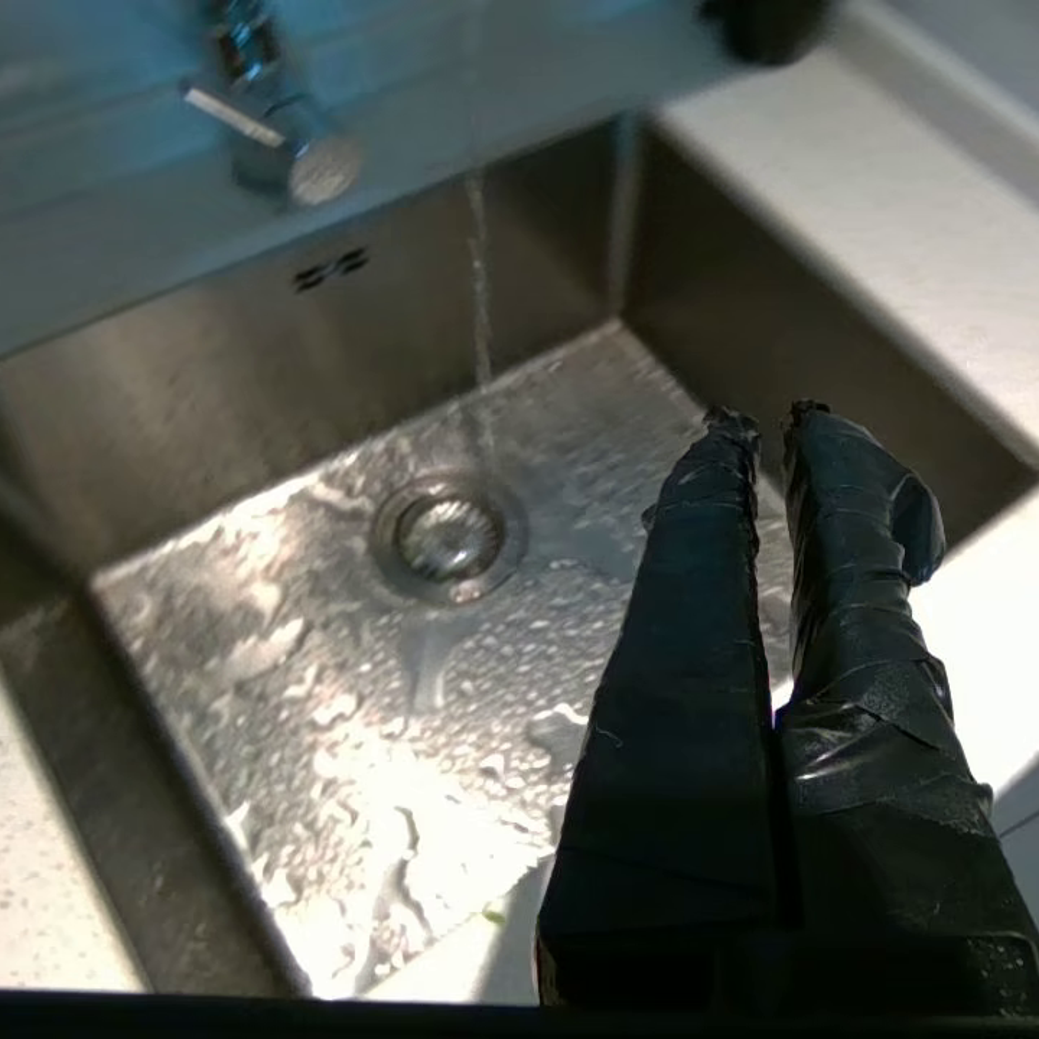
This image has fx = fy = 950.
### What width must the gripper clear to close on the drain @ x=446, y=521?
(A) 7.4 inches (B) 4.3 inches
B

